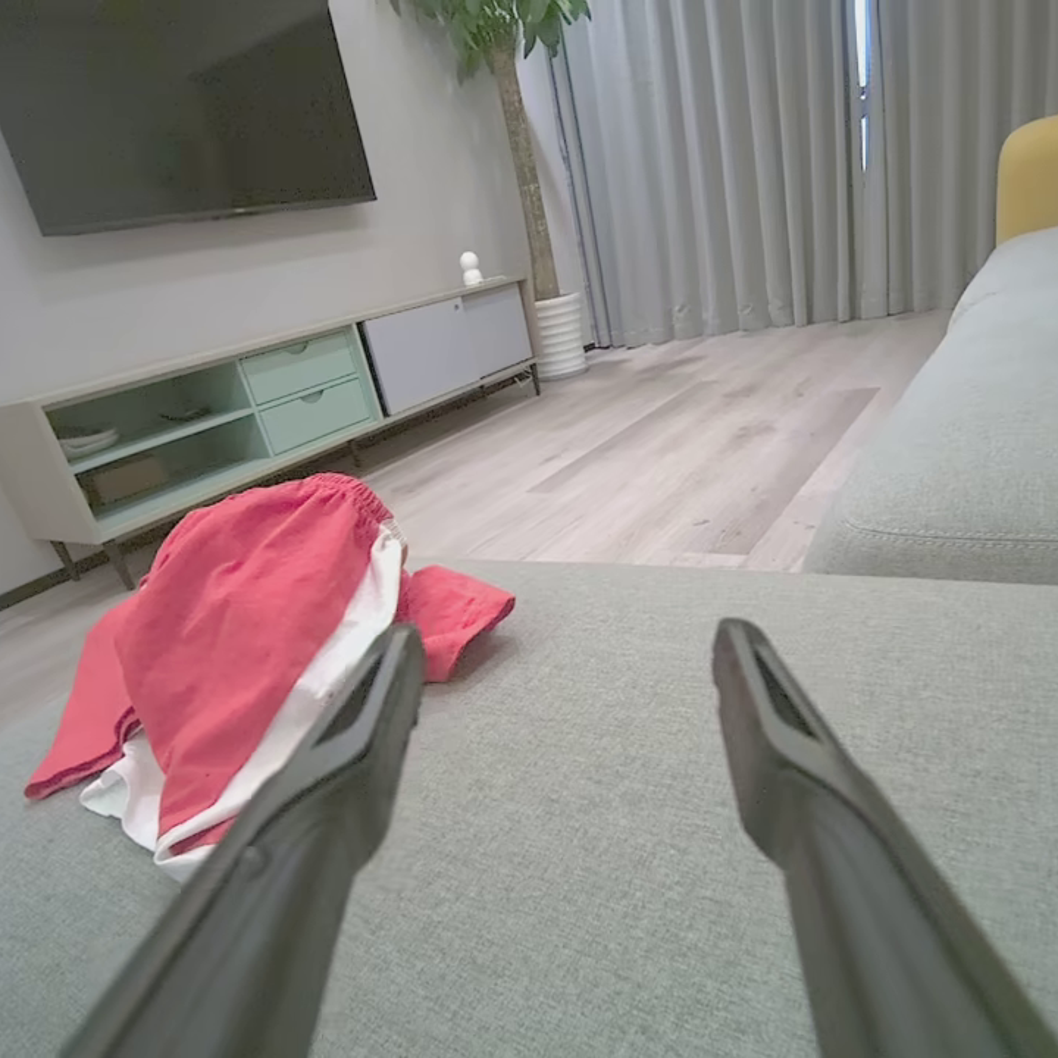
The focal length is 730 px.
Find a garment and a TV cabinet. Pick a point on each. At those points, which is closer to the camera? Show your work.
Garment: at (250, 645), depth ≈ 34.0 cm
TV cabinet: at (262, 419), depth ≈ 208.2 cm
Comparison: 34.0 < 208.2
Closer to the camera: garment
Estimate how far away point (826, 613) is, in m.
0.372
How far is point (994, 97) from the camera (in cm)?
273.2
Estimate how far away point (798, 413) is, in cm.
208.5
